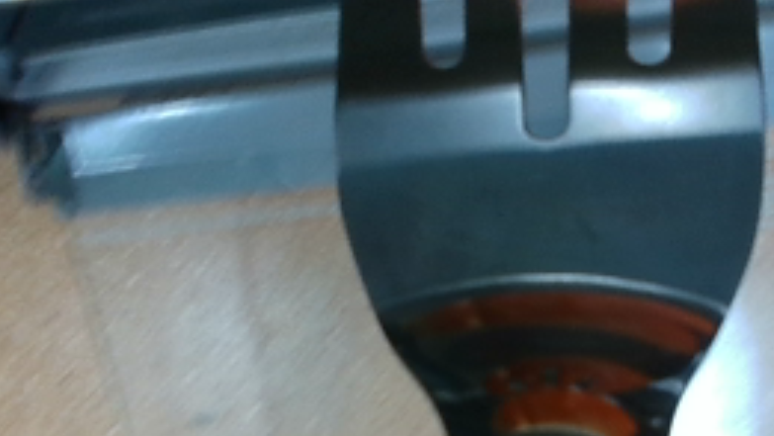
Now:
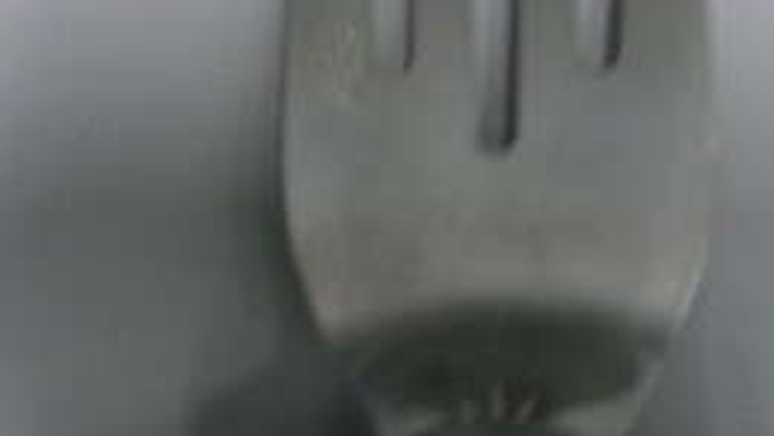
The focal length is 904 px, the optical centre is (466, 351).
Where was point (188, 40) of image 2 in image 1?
out of view
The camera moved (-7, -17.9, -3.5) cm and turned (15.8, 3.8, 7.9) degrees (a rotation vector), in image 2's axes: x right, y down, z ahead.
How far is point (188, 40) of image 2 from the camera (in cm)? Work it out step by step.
In image 1: out of view, so can't triangulate
Depth ≈ 9.9 cm
